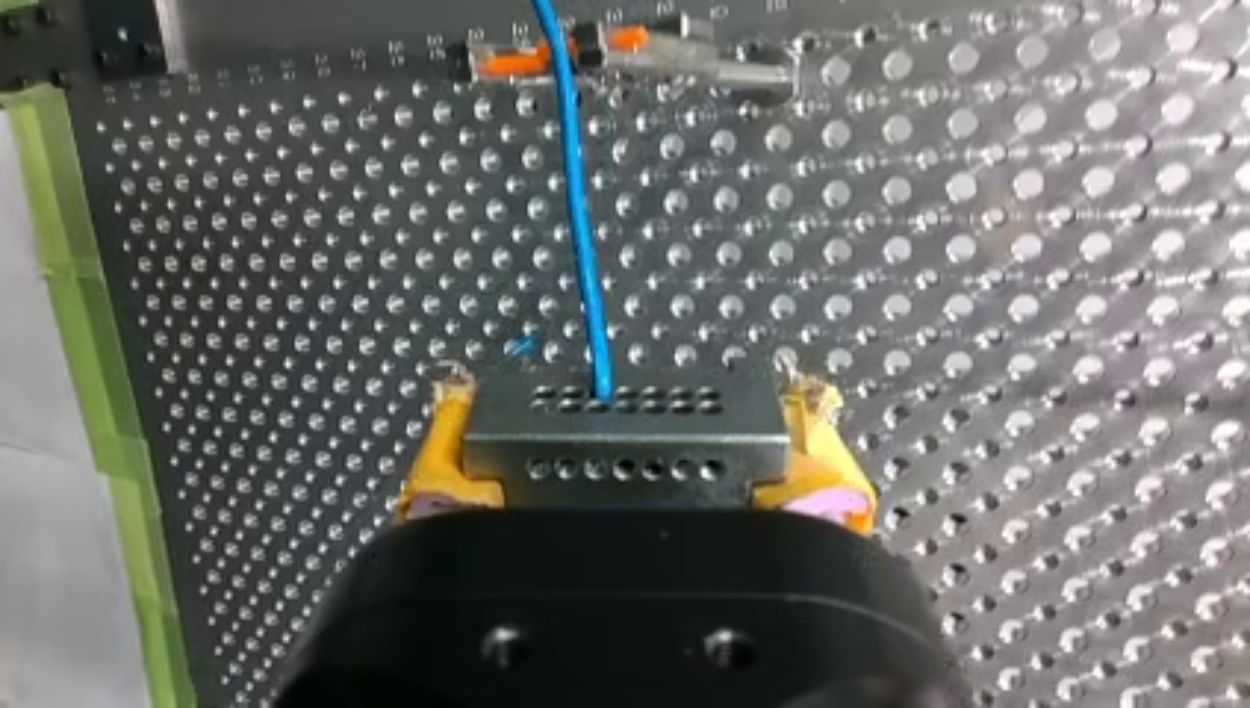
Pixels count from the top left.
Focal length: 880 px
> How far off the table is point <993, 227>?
0.0 centimeters
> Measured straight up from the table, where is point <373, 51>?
0.0 centimeters
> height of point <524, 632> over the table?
25.8 centimeters
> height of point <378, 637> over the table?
26.4 centimeters
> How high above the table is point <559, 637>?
25.7 centimeters
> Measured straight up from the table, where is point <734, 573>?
24.4 centimeters
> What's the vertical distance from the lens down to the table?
31.3 centimeters
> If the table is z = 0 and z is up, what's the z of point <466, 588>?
25.6 centimeters
